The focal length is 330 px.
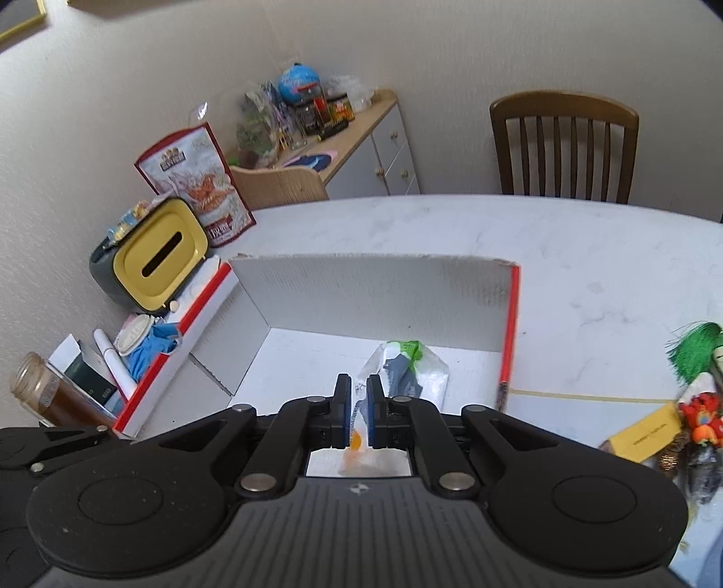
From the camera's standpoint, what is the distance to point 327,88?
0.919 m

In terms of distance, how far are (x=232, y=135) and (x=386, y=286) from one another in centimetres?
66.4

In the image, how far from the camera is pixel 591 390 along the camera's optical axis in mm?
233

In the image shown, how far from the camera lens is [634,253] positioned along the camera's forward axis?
0.303m

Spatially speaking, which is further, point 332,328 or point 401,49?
point 401,49

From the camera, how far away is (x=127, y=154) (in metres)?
0.507

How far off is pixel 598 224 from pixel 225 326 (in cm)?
46.6

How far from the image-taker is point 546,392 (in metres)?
0.249

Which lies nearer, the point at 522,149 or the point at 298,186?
the point at 298,186

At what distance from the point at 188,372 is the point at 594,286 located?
16.79 inches

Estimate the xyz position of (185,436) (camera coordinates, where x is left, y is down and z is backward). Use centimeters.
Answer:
(4.2, 3.2, -7.2)

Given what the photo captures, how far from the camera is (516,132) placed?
786 mm

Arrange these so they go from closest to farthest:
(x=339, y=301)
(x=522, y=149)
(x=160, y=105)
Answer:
(x=339, y=301), (x=160, y=105), (x=522, y=149)

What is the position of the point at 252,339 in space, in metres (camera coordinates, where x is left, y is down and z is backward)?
(0.116, 0.036, -0.374)

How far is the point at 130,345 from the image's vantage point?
40.7cm

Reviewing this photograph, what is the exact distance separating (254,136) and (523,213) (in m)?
0.669

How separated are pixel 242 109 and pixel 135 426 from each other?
779 millimetres

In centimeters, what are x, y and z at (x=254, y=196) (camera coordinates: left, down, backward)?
(21.6, -23.2, -67.7)

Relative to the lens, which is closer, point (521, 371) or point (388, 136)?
point (521, 371)

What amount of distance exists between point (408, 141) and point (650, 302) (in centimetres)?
94.0

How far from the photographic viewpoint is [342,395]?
107 millimetres

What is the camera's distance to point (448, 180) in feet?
3.516

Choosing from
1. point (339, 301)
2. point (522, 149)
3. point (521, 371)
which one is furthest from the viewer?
point (522, 149)
